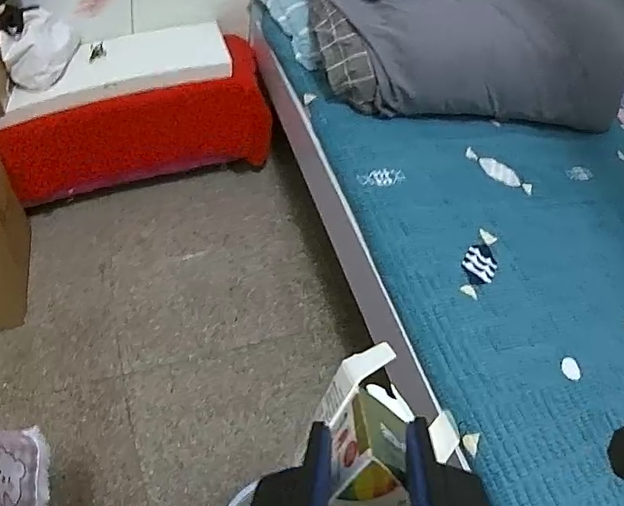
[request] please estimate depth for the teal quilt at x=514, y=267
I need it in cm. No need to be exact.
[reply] Maybe 80 cm.
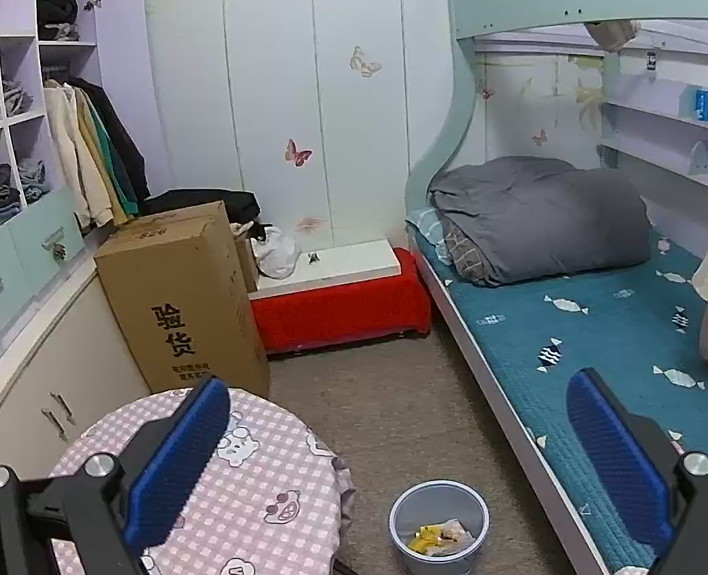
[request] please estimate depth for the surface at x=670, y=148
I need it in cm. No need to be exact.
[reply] Maybe 145 cm.
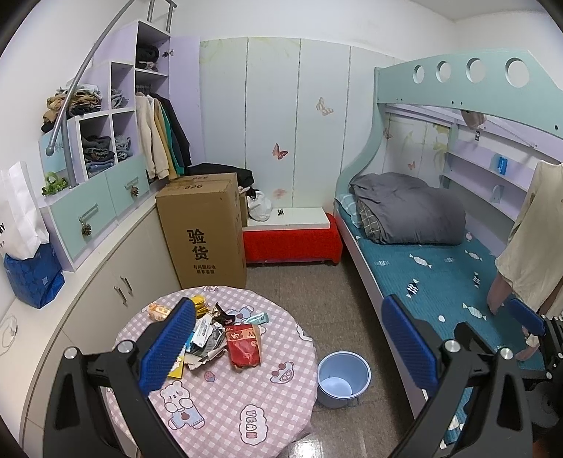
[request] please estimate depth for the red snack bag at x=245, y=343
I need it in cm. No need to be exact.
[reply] Maybe 48 cm.
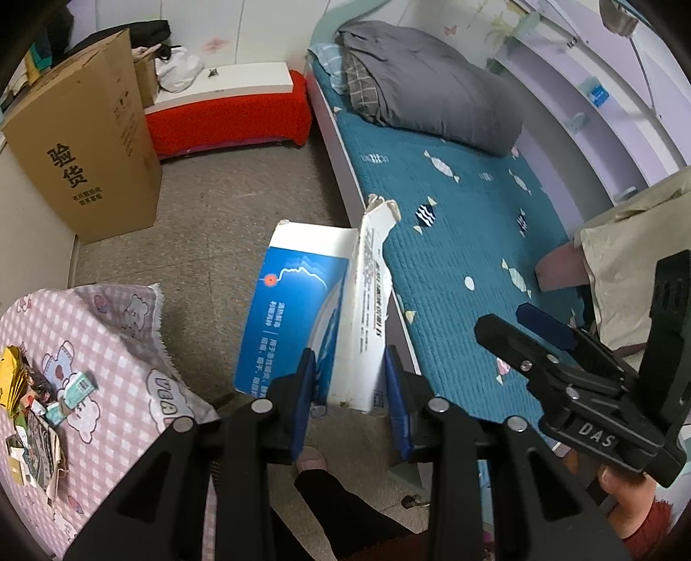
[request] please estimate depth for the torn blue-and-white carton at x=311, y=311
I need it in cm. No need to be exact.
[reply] Maybe 14 cm.
